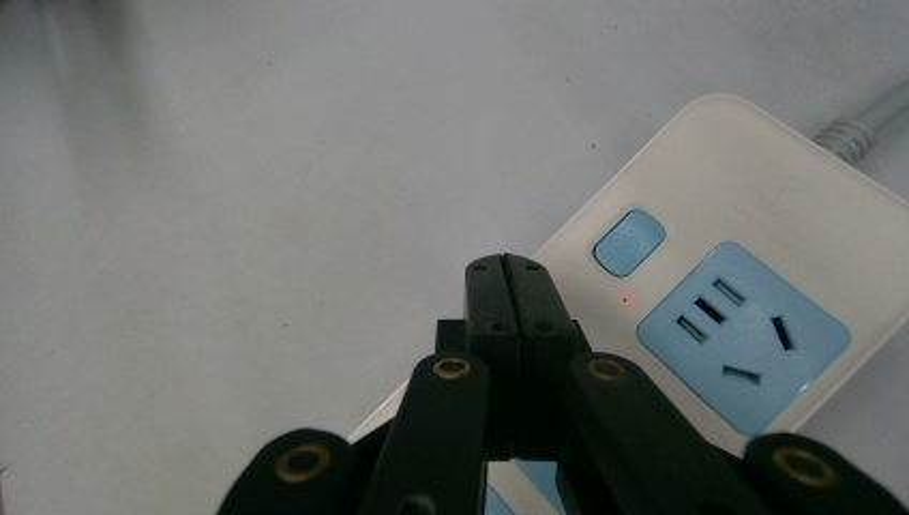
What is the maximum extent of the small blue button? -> 18 mm end to end.
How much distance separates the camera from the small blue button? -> The camera is 120 mm from the small blue button.
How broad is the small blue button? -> Something like 11 mm.
